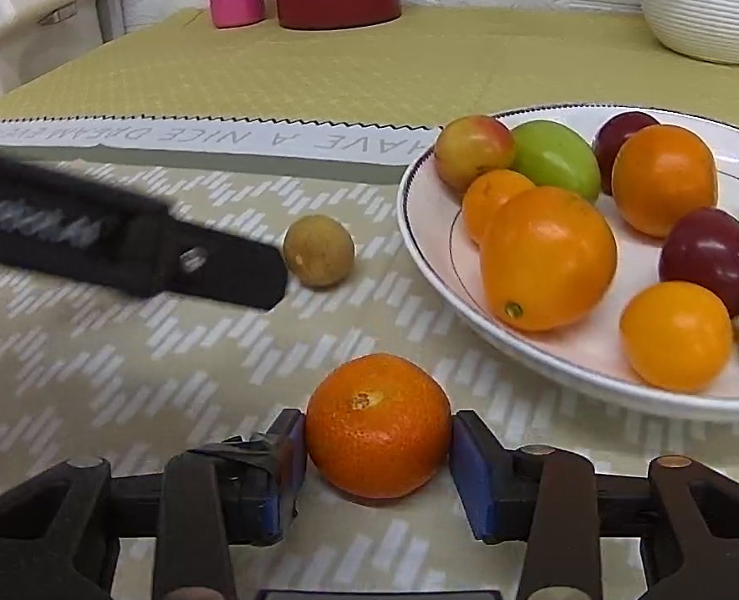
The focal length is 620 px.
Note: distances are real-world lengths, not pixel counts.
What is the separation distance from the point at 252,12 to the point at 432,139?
42.3 centimetres

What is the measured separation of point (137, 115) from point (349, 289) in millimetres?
272

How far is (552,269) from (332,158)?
182mm

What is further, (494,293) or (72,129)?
(72,129)

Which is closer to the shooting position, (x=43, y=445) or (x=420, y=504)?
(x=420, y=504)

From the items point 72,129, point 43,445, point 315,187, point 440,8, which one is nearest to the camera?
point 43,445

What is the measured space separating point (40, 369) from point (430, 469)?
153mm

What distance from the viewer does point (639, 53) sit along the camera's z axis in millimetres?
476

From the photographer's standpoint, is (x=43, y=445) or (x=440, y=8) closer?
(x=43, y=445)

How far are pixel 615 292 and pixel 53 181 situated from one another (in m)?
0.183

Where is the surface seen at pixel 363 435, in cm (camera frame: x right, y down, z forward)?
(-0.1, 2.8, 12.8)

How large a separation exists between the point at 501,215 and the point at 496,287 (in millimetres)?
24

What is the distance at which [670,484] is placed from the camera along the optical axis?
0.081m

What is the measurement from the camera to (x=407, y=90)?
409 millimetres

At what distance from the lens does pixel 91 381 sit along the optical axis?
0.659 ft

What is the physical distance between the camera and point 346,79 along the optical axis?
0.436 m

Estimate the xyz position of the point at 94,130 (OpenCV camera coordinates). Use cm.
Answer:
(-19.5, -11.8, 39.9)

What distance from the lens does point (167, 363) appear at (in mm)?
207

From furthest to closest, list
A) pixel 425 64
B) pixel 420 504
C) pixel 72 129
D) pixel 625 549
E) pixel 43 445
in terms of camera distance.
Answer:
pixel 425 64 → pixel 72 129 → pixel 43 445 → pixel 420 504 → pixel 625 549

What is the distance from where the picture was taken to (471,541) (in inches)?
5.78

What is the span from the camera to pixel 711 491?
79 millimetres

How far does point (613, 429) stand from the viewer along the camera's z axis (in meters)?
0.170

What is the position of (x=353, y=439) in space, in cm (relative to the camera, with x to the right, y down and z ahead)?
(-0.3, 2.9, 12.9)
